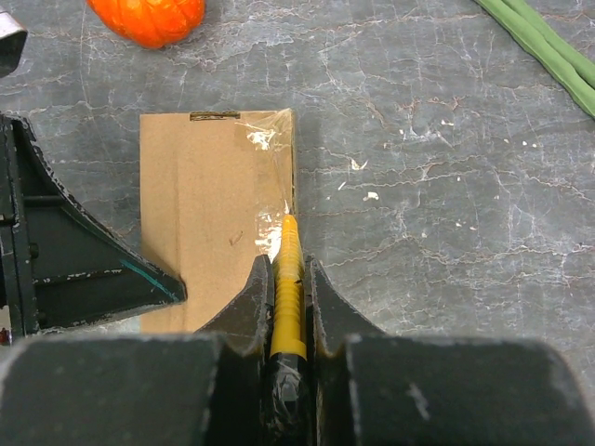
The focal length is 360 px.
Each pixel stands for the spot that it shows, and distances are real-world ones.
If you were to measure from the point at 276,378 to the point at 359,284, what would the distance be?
183mm

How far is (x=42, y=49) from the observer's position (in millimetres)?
270

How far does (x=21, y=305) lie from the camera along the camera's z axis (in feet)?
0.467

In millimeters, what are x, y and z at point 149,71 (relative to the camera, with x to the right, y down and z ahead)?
(-109, -113, 268)

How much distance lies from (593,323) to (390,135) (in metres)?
0.195

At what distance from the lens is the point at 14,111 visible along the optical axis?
0.876 ft

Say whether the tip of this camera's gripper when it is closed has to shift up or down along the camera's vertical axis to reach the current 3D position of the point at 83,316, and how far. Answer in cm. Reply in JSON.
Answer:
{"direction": "down", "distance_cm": 2.5}

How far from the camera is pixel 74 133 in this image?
10.46 inches

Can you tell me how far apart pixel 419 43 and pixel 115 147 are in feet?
0.777

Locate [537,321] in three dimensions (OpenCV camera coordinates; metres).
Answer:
(0.170, 0.069, 0.253)

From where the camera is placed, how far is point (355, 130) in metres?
0.263

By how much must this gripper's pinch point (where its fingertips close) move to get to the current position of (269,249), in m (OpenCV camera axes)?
(-0.013, -0.003, 0.059)

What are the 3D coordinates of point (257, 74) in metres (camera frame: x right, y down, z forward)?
(-0.028, -0.110, 0.267)

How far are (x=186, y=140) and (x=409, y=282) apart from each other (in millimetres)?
176

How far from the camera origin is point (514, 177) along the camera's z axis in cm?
26.0

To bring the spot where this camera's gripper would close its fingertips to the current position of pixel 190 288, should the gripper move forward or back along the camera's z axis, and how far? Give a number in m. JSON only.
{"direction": "forward", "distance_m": 0.061}

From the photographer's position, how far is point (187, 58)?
268 millimetres

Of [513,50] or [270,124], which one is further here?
[513,50]

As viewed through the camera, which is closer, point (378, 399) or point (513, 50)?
point (378, 399)

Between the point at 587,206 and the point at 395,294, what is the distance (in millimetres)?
152

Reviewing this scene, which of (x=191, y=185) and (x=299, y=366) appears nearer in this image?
(x=299, y=366)

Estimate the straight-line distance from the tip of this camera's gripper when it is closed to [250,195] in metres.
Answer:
0.075

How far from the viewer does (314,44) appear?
0.268 meters

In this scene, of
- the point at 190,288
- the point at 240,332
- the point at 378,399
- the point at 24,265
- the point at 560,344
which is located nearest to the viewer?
the point at 378,399

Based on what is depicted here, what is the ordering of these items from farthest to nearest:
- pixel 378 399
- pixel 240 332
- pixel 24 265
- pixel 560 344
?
pixel 560 344, pixel 24 265, pixel 240 332, pixel 378 399

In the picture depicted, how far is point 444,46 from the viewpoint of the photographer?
266 millimetres
